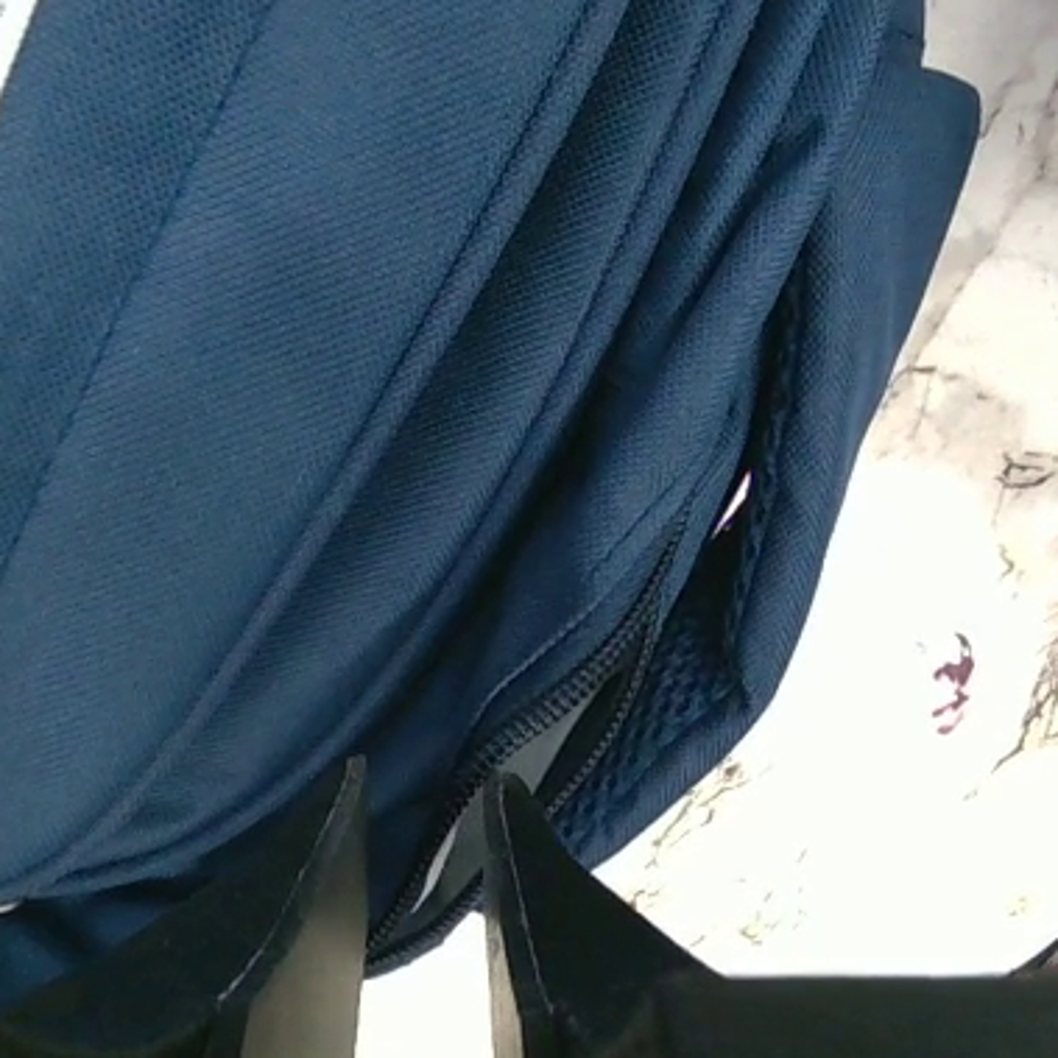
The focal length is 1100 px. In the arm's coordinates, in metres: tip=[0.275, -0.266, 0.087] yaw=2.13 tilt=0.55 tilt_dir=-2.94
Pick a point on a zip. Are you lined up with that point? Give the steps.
Zip: pixel (629, 643)
Where the gripper would land: (396, 714)
Gap right in the picture ≈ 0.035 m
Gap up in the picture ≈ 0.014 m
Picture right, in the arm's axes = (cos(yaw), sin(yaw)) = (cos(2.13), sin(2.13)) = (-0.531, 0.848)
Picture up, in the arm's axes = (-sin(yaw), cos(yaw)) = (-0.848, -0.531)
Move = gap right × picture right + gap up × picture up = 0.035 × (-0.531, 0.848) + 0.014 × (-0.848, -0.531) = (-0.030, 0.022) m
Goal = tip + move = (0.275, -0.266) + (-0.030, 0.022) = (0.245, -0.244) m
Distance to move = √((-0.030)² + 0.022²) = 0.037 m
Lined up (within 0.02 m)? 0.037 ≥ 0.02, so no
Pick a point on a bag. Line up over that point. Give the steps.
Bag: pixel (140, 395)
Where the gripper would land: (396, 714)
Gap right in the picture ≈ -0.033 m
Gap up in the picture ≈ 0.053 m
Picture right, in the arm's axes = (cos(yaw), sin(yaw)) = (cos(2.13), sin(2.13)) = (-0.531, 0.848)
Picture up, in the arm's axes = (-sin(yaw), cos(yaw)) = (-0.848, -0.531)
Move = gap right × picture right + gap up × picture up = -0.033 × (-0.531, 0.848) + 0.053 × (-0.848, -0.531) = (-0.027, -0.056) m
Goal = tip + move = (0.275, -0.266) + (-0.027, -0.056) = (0.248, -0.322) m
Distance to move = √((-0.027)² + (-0.056)²) = 0.062 m
Lined up before moving (within 0.02 m)? 0.062 ≥ 0.02, so no
